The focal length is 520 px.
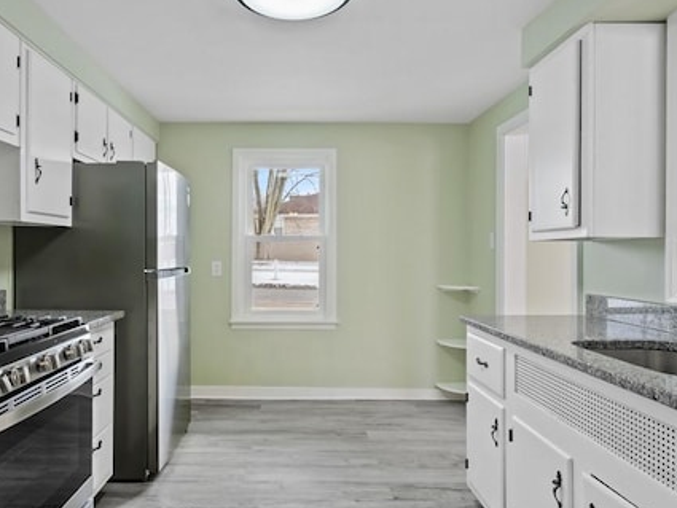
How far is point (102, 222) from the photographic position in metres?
2.69

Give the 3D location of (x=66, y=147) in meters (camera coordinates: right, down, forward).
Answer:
(-1.42, -0.56, 2.60)

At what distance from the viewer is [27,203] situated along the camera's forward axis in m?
2.18

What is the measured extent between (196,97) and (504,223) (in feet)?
7.96

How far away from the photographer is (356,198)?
4.47 m

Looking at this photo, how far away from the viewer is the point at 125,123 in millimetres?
3474

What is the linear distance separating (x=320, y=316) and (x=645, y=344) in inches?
110

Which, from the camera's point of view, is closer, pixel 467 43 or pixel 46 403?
pixel 46 403

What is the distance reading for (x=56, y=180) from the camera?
2.47 metres

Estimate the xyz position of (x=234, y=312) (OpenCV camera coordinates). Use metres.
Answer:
(-0.90, 0.50, 4.38)

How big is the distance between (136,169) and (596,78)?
2.21m

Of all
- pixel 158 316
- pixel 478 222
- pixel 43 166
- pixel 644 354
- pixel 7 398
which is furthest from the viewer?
pixel 478 222

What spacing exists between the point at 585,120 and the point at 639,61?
31cm

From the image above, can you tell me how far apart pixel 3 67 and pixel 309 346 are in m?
3.09

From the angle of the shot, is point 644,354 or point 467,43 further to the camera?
point 467,43

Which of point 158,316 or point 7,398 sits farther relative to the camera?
point 158,316

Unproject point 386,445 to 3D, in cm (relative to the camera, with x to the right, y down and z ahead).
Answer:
(30, 124, 340)

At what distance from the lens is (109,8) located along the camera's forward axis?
2332 mm

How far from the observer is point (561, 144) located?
2.36 meters

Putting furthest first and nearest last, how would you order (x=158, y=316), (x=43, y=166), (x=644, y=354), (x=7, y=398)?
(x=158, y=316) → (x=43, y=166) → (x=644, y=354) → (x=7, y=398)

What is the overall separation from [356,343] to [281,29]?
271 centimetres

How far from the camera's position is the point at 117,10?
2350 millimetres

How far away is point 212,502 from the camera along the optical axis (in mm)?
2545
